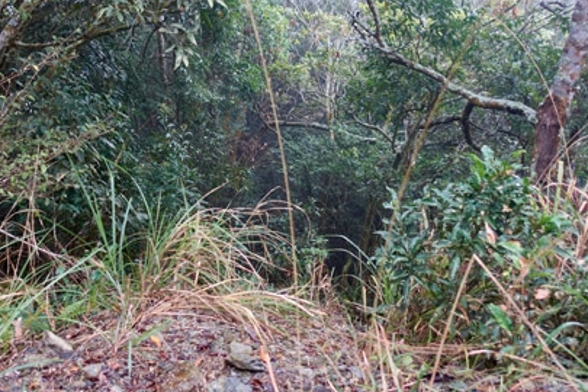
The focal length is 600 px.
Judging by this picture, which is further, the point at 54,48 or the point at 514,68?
the point at 514,68

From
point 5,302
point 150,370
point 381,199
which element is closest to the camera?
point 150,370

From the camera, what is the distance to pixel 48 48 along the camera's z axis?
3839 millimetres

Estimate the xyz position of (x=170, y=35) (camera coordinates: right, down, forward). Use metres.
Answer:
(-0.71, -0.93, 3.35)

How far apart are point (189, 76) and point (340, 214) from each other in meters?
3.26

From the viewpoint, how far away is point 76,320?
6.78 feet

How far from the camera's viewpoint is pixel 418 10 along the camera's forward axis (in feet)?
17.6

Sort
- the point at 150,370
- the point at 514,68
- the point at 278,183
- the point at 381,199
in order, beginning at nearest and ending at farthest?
1. the point at 150,370
2. the point at 514,68
3. the point at 381,199
4. the point at 278,183

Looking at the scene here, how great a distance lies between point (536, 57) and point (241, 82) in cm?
312

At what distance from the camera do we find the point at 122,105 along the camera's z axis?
4.70m

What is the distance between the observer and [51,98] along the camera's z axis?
3842mm

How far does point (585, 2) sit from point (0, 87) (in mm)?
4060

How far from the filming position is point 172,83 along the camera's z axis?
234 inches

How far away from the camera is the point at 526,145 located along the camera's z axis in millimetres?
6059

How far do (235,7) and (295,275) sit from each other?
4.68 m

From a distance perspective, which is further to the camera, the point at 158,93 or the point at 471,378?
the point at 158,93

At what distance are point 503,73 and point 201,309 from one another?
4683 millimetres

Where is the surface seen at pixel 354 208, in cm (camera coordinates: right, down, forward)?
(79, 15, 826)

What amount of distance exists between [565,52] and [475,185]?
2.78 meters

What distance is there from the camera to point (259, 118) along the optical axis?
30.1 feet

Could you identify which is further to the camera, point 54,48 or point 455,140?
point 455,140

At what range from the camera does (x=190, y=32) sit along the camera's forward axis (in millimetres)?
3338

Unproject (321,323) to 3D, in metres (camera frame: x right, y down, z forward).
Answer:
(0.09, 0.43, 2.14)
